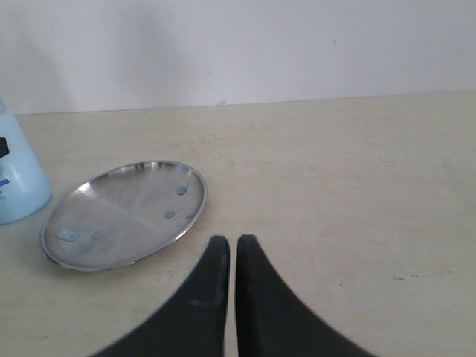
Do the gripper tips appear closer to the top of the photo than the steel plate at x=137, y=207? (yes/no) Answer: no
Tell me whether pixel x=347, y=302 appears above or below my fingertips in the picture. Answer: below
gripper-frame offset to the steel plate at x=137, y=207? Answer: left: 12.3 cm; down: 14.7 cm; forward: 32.3 cm
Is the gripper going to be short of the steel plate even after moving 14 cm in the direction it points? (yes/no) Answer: yes
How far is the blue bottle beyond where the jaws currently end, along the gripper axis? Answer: 33.4 cm
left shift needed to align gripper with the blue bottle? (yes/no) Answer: yes
